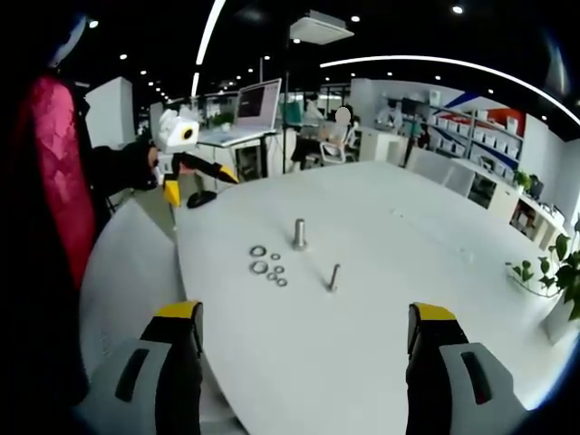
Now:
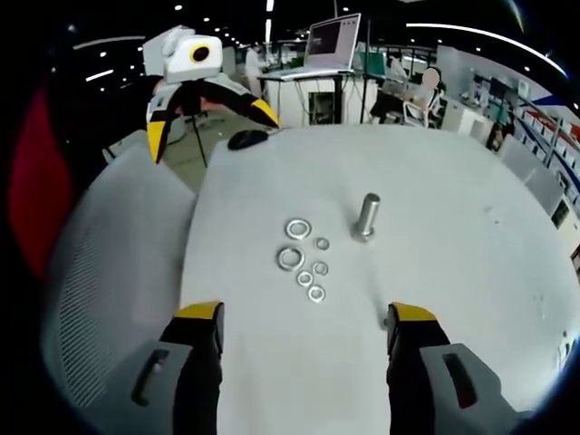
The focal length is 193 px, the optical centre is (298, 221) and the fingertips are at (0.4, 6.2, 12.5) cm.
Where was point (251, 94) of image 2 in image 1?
[218, 163]
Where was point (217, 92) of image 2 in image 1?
[194, 161]
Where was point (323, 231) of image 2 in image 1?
[274, 249]
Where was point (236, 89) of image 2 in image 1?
[208, 159]
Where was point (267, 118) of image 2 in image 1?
[232, 179]
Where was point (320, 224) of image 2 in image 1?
[271, 245]
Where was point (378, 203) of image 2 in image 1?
[303, 223]
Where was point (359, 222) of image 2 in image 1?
[295, 239]
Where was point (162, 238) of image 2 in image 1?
[161, 275]
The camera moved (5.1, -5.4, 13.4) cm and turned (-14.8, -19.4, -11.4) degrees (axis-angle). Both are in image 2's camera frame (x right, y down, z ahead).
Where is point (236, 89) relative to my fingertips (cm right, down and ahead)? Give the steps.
Same point in image 1: (208, 159)
Lens distortion: noticeable, but triangulation still works here
Corrected for the turn = (208, 159) rotated by (14.8, 19.4, 11.4) degrees = (292, 94)
Shift in x = 292 - 236 = 56 px
Pixels from centre = 292 - 298 = -6 px
Depth = (focal length * move right - pixels from centre * move ahead) / shift = (193 * 5.1 - (-6) * 13.4) / 56 = (984.3 - (-80.4)) / 56 = 1064.7 / 56 = 19.0 cm
Right of the camera: about -7.7 cm
Down from the camera: about -16.6 cm
From the fingertips = (right, down, depth) - fingertips = (-7.7, -16.6, 19.0) - (0.4, 6.2, 12.5) = (-8.1, -22.8, 6.5) cm
Would the fingertips close on that exact spot? no
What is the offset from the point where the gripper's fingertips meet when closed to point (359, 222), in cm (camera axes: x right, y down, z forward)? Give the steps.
Same point in image 1: (295, 239)
Lens distortion: small
Corrected for the turn = (295, 239) rotated by (14.8, 19.4, 11.4) degrees = (364, 194)
Shift in y = 194 - 222 = -28 px
Pixels from centre = 194 - 221 = -27 px
Depth = (focal length * move down - pixels from centre * move ahead) / shift = (193 * (-5.4) - (-27) * 13.4) / (-28) = (-1042.2 - (-361.8)) / (-28) = -680.4 / (-28) = 24.3 cm
Right of the camera: about 7.9 cm
Down from the camera: about 0.1 cm
From the fingertips = (right, down, depth) - fingertips = (7.9, 0.1, 24.3) - (0.4, 6.2, 12.5) = (7.5, -6.1, 11.8) cm
Would the fingertips close on that exact spot? no
